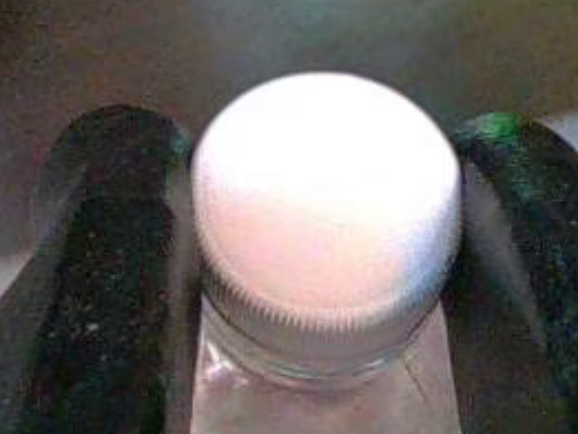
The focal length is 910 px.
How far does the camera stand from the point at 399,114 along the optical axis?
0.093m

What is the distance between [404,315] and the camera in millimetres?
86

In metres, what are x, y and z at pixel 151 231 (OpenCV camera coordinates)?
(-0.011, 0.001, 0.073)

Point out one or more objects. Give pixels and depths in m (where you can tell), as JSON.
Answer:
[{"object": "white cap", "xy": [328, 193], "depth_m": 0.089}, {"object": "clear bottle", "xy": [324, 415]}]

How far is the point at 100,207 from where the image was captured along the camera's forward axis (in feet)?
0.244

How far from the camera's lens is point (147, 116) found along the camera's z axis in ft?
0.299

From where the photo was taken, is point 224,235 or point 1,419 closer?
point 1,419

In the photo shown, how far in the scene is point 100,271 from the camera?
68mm

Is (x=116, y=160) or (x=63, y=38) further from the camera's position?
(x=63, y=38)

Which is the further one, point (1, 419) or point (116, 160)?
point (116, 160)

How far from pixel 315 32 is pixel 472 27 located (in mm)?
60

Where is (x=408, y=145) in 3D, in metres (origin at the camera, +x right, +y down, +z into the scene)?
(0.012, -0.007, 0.091)

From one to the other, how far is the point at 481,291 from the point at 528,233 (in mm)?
11

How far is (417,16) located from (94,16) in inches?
5.02

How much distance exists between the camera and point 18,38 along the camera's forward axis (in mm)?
346

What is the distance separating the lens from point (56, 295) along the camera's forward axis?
0.066 meters

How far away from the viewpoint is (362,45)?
34.0 centimetres

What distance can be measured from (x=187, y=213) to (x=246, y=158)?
0.036 ft
